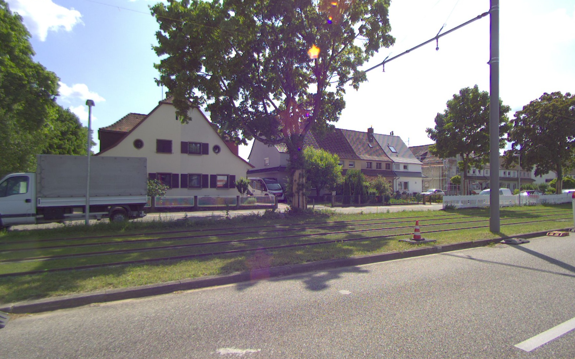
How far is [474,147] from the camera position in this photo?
82.6 ft

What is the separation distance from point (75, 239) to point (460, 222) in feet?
48.6

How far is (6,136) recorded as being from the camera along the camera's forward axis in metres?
17.2

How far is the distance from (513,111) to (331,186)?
2366 cm

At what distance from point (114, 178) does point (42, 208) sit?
101 inches

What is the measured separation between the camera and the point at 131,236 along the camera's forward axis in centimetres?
989

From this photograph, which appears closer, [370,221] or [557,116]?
[370,221]

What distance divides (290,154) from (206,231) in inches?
326

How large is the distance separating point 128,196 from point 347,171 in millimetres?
25476

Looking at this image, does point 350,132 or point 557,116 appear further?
point 350,132

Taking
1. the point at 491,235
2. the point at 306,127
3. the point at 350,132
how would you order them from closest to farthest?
the point at 491,235 < the point at 306,127 < the point at 350,132

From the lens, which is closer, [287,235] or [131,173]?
[287,235]

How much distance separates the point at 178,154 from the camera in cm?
2778

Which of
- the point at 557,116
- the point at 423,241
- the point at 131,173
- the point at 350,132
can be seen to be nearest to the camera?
the point at 423,241

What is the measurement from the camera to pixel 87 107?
38.6 feet

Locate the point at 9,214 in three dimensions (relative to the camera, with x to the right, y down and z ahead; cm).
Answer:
(-994, 119, 1134)

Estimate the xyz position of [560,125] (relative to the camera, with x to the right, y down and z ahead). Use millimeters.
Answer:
(27541, -5242, 31759)

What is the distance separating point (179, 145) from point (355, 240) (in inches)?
885

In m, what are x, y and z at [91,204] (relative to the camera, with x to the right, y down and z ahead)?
(-7.99, 1.00, 12.96)

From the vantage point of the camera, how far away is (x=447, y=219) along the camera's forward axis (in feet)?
50.0

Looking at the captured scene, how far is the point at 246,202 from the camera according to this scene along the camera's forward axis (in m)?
24.5

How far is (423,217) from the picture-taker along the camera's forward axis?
1600cm

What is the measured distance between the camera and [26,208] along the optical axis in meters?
11.6
